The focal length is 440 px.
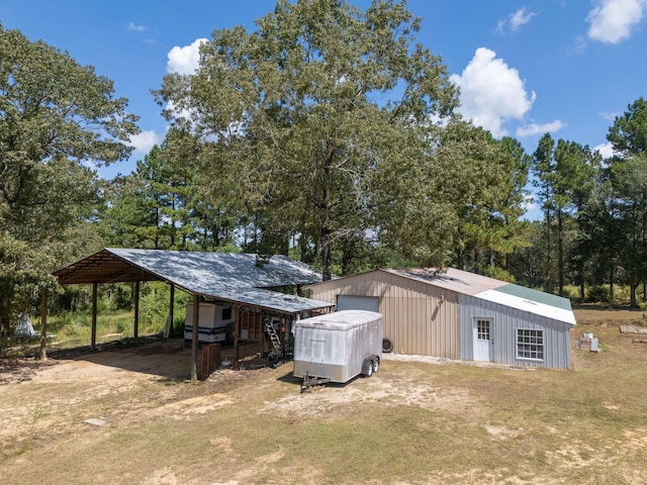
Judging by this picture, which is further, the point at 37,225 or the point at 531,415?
the point at 37,225

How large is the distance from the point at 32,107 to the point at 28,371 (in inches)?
409

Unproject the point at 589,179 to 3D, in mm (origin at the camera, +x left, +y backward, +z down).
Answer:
(-26704, -43875, -6334)

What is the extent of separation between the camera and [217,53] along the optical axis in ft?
81.9

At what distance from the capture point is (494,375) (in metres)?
15.4

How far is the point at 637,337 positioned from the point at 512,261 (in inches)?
1410

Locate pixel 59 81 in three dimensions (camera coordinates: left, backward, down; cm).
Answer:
(1034, -1712, -631)

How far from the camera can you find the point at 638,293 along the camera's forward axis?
156ft

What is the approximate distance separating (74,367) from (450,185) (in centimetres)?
1892

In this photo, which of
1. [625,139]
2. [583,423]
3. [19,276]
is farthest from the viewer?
[625,139]

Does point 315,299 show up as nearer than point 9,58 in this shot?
No

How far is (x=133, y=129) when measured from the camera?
2036 centimetres

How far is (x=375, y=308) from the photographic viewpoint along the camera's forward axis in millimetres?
19859

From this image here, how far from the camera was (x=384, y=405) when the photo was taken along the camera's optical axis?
473 inches

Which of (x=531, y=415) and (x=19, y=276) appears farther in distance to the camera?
(x=19, y=276)

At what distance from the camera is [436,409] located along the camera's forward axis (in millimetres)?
11648

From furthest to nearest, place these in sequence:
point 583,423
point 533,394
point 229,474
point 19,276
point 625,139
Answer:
point 625,139, point 19,276, point 533,394, point 583,423, point 229,474

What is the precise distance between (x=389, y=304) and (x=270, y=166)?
8.96 metres

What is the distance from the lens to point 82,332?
2711cm

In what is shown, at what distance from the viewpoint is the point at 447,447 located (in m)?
9.17

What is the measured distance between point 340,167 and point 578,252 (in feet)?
104

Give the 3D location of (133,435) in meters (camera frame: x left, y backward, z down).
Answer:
(4.36, -10.07, 4.45)

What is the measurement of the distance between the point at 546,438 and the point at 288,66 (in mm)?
20026
